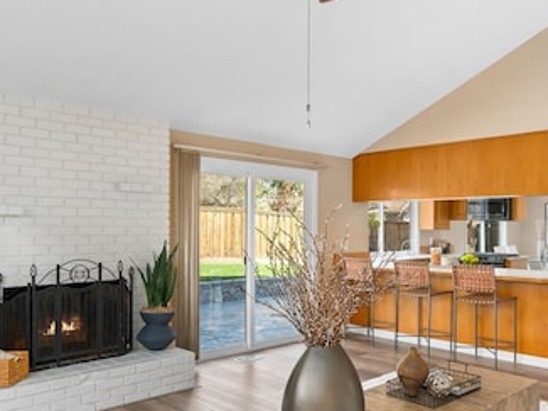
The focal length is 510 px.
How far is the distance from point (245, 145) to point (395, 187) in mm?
2034

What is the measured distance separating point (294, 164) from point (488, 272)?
252cm

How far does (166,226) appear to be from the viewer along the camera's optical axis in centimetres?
499

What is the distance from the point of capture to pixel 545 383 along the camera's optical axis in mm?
4223

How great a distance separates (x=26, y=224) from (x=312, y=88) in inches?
111

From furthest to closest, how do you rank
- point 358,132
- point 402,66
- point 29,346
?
point 358,132 > point 402,66 > point 29,346

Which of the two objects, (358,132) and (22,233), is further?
(358,132)

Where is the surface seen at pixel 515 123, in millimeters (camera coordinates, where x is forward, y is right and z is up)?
(5225, 2579, 868)

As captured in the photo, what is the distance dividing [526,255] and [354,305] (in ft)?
24.1

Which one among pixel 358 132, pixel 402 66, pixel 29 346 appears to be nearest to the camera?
pixel 29 346

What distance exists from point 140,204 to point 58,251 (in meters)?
0.82

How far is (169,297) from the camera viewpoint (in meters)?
4.62

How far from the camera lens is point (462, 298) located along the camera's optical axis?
5.15 metres

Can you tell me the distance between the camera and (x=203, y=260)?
18.2 ft

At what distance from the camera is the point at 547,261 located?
7828mm

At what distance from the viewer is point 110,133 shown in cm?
468

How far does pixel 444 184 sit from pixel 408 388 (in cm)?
385

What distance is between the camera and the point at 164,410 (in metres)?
3.87

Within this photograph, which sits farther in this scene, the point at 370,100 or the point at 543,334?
the point at 370,100

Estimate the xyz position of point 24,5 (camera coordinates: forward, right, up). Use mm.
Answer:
(3443, -1533, 1237)

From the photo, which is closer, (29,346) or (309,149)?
(29,346)

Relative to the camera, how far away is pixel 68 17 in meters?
3.62

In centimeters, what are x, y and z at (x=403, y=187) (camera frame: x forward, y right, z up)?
(632, 166, 22)
